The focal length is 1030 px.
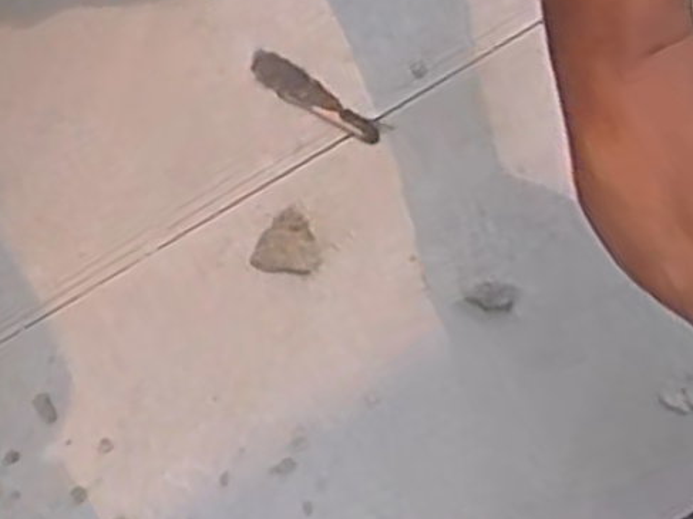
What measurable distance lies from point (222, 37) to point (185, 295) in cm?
11.6

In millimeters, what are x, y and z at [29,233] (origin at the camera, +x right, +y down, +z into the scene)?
(-133, -10, 417)

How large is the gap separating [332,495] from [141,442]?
0.252ft

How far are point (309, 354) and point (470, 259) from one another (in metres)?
0.08

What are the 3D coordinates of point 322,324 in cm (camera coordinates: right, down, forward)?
(-1.2, 2.6, 43.4)

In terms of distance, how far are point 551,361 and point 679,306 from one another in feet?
0.45

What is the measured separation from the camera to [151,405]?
414 millimetres

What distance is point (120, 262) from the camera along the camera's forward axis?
0.42 metres

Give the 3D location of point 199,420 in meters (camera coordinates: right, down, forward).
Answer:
(-0.060, 0.064, 0.417)

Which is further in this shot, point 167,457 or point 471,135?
point 471,135

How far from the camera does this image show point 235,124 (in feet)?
1.45

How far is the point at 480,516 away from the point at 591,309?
0.315ft

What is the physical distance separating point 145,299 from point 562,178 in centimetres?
18.4

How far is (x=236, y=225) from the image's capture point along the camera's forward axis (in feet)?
1.43

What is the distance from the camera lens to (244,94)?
1.464 ft

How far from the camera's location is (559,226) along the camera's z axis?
46.0 centimetres

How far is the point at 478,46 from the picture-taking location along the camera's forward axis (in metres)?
0.47

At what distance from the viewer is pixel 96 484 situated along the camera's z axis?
402 millimetres

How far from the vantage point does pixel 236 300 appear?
429mm
